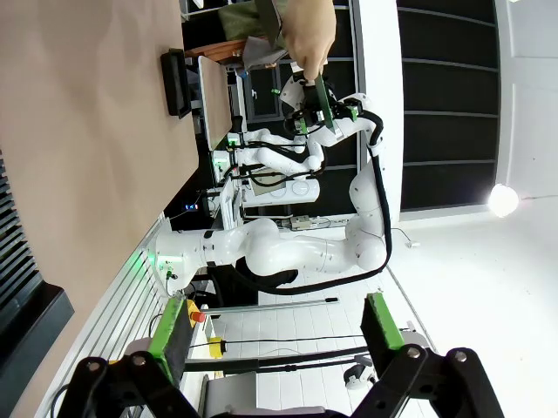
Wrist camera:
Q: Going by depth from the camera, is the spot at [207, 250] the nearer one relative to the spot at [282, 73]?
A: Yes
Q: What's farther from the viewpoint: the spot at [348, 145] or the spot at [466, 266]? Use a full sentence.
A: Measured from the camera, the farther of the spot at [348, 145] and the spot at [466, 266] is the spot at [348, 145].
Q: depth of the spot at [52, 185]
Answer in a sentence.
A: The camera's distance to the spot at [52, 185] comes out to 30 cm.
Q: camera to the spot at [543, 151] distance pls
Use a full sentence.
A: The z-distance from the camera to the spot at [543, 151] is 361 cm.
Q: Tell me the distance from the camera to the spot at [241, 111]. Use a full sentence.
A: As far as I can tell, the spot at [241, 111] is 395 cm from the camera.
